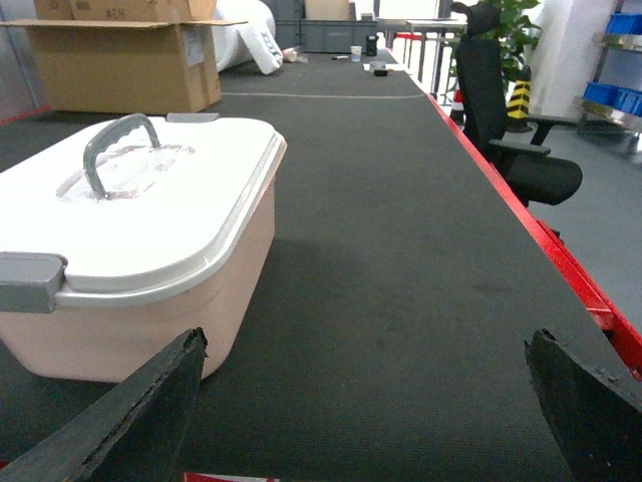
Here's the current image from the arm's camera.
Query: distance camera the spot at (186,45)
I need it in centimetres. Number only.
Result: 113.2
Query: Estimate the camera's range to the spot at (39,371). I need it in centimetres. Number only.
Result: 34.4
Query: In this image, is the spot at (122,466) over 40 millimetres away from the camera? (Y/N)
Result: Y
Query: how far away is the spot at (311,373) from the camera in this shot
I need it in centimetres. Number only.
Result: 37.3
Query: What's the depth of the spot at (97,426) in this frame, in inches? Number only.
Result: 2.6
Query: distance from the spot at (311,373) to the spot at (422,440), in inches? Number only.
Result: 4.4
